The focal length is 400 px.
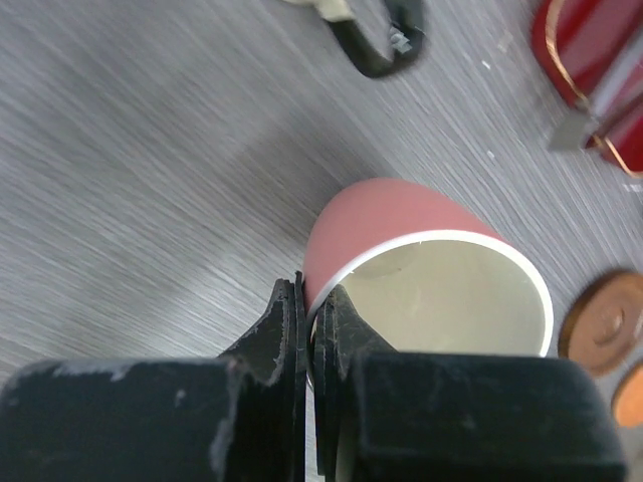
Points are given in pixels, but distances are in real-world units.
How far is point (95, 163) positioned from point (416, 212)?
14.5cm

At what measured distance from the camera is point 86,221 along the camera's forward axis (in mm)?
184

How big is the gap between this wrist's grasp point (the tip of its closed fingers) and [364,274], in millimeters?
80

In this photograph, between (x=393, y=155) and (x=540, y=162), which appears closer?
(x=393, y=155)

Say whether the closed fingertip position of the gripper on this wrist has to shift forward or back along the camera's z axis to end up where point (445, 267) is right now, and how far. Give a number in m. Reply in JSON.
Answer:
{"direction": "forward", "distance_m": 0.041}

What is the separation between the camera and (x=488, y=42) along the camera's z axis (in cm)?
23.2

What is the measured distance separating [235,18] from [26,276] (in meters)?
0.15

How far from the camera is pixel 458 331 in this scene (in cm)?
17.0

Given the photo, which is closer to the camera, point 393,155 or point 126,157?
point 126,157

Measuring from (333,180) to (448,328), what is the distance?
10.1 cm

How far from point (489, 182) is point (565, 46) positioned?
96 mm

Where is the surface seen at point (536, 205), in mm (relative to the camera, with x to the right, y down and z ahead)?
(157, -28, 288)

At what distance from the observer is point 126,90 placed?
0.567ft

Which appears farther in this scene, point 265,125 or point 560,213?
point 560,213

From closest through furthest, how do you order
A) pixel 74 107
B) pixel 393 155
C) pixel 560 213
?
pixel 74 107, pixel 393 155, pixel 560 213

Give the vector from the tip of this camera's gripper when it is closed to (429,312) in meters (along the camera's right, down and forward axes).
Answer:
(0.055, 0.015, 0.040)

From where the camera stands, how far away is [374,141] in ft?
0.74

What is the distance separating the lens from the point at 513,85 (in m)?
0.25

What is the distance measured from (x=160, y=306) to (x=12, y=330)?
67mm

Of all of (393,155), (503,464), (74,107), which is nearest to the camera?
(503,464)

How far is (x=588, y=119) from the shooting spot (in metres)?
0.23

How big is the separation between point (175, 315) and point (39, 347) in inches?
2.56

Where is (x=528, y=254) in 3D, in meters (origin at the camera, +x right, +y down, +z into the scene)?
(0.159, 0.009, 0.302)

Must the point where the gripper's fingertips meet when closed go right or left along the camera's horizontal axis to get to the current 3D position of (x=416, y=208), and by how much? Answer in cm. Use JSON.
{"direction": "right", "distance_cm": 3.4}

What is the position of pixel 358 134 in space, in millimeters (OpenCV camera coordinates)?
(20, -61, 220)

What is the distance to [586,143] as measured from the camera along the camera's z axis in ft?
0.80

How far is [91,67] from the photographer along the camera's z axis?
16.6 centimetres
